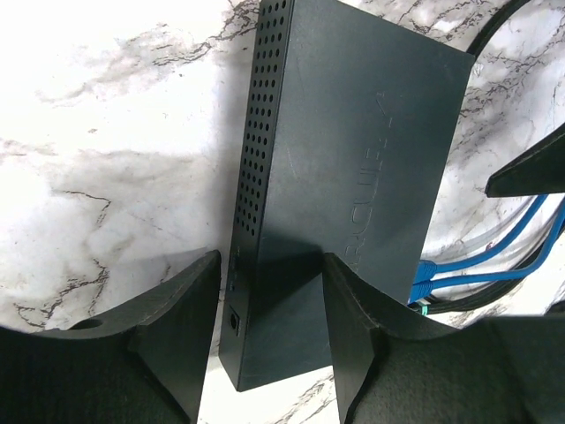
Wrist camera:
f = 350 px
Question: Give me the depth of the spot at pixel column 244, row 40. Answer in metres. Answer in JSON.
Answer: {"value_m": 0.130}

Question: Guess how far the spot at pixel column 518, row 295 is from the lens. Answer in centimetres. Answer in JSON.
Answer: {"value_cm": 32.7}

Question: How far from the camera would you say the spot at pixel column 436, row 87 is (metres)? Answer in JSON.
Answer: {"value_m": 0.152}

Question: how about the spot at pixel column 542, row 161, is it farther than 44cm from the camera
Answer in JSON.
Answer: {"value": false}

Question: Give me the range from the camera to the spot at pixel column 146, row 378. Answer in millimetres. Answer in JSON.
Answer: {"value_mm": 71}

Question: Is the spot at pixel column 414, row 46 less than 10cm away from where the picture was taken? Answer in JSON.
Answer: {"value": false}

